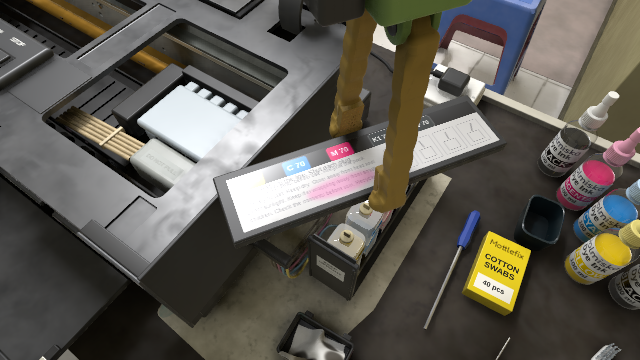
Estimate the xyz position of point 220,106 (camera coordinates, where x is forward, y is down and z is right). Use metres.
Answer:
(0.415, -0.077, -0.104)

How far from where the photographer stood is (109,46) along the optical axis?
428 mm

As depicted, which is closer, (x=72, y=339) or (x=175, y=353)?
(x=72, y=339)

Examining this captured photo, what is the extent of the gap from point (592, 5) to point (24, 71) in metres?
2.42

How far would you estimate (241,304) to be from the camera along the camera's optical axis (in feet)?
1.59

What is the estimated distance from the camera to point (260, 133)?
36.1 centimetres

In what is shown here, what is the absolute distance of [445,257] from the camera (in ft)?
1.71

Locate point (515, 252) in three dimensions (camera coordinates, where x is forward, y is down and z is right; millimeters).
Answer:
(502, 92, 247)

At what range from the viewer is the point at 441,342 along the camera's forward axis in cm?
46.5

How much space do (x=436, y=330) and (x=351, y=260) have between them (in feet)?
0.54

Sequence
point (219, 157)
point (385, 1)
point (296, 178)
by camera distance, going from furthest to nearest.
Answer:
1. point (219, 157)
2. point (296, 178)
3. point (385, 1)

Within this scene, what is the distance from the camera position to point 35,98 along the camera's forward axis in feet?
1.25

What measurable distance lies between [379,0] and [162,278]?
25.4 cm

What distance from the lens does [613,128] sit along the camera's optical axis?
1053mm

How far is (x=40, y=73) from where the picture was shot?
1.310 ft

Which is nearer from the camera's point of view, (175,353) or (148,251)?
(148,251)

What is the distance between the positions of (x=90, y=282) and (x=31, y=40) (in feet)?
0.86

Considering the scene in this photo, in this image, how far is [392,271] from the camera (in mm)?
509

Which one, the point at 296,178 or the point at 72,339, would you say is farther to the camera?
the point at 72,339

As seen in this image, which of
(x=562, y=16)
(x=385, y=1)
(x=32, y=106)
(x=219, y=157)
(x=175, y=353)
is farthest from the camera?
(x=562, y=16)

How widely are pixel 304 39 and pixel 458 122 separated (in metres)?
0.20

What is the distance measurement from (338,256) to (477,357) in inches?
8.42

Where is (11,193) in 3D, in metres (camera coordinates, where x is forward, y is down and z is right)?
(0.495, 0.017, -0.385)
